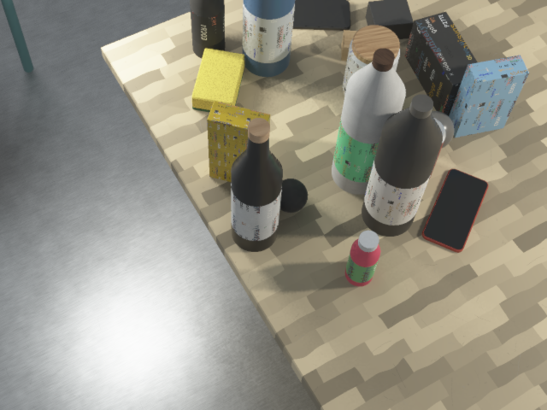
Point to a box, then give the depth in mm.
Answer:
[391, 16], 1623 mm

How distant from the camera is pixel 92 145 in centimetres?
236.8

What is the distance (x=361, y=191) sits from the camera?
58.15 inches

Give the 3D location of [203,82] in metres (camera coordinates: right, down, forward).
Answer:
(-0.122, -0.215, 1.542)

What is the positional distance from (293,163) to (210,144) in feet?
0.573

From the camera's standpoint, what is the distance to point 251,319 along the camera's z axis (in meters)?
2.140

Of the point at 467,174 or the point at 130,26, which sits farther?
the point at 130,26

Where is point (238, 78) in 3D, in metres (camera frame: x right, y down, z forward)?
(-0.061, -0.224, 1.551)

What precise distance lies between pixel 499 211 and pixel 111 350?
1033mm

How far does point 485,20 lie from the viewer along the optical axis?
5.531 ft

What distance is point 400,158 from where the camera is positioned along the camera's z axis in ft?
4.093

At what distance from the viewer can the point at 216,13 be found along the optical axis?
1512 mm

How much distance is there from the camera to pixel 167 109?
5.100 ft

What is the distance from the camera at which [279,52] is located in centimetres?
154.6

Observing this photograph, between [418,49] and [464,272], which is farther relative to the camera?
[418,49]

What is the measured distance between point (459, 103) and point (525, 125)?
0.154 meters

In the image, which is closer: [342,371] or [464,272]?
[342,371]

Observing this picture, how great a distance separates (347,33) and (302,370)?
63.2cm
